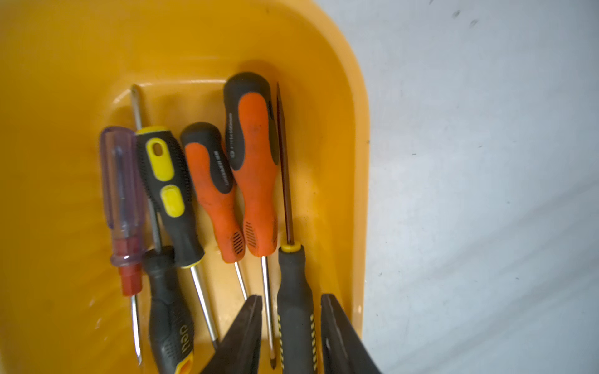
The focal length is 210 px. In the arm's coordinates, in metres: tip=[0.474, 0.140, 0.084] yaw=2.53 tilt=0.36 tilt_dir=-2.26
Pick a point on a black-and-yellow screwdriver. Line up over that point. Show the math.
Black-and-yellow screwdriver: pixel (295, 292)
Going straight down, the gripper lands at: (290, 264)
Gap right in the image ≈ 0.003 m
Gap up in the image ≈ -0.017 m
Image right, in the arm's axes = (cos(yaw), sin(yaw)) = (cos(2.53), sin(2.53)) = (-0.819, 0.574)
Image up, in the arm's axes = (-sin(yaw), cos(yaw)) = (-0.574, -0.819)
Move = gap right * image right + gap up * image up = 0.003 * (-0.819, 0.574) + (-0.017) * (-0.574, -0.819) = (0.007, 0.016) m
Target = tip + move = (0.474, 0.140) + (0.007, 0.016) = (0.481, 0.156) m
Length of the move = sqrt(0.007^2 + 0.016^2) = 0.017 m
Lined up to begin with (within 0.02 m)? 0.017 < 0.02, so yes
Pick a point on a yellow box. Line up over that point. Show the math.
Yellow box: pixel (356, 130)
Going straight down, the gripper lands at: (290, 264)
Gap right in the image ≈ 0.025 m
Gap up in the image ≈ 0.072 m
Image right, in the arm's axes = (cos(yaw), sin(yaw)) = (cos(2.53), sin(2.53)) = (-0.819, 0.574)
Image up, in the arm's axes = (-sin(yaw), cos(yaw)) = (-0.574, -0.819)
Move = gap right * image right + gap up * image up = 0.025 * (-0.819, 0.574) + 0.072 * (-0.574, -0.819) = (-0.062, -0.045) m
Target = tip + move = (0.474, 0.140) + (-0.062, -0.045) = (0.412, 0.095) m
Length of the move = sqrt((-0.062)^2 + (-0.045)^2) = 0.077 m
Lined up to begin with (within 0.02 m)? 0.077 >= 0.02, so no
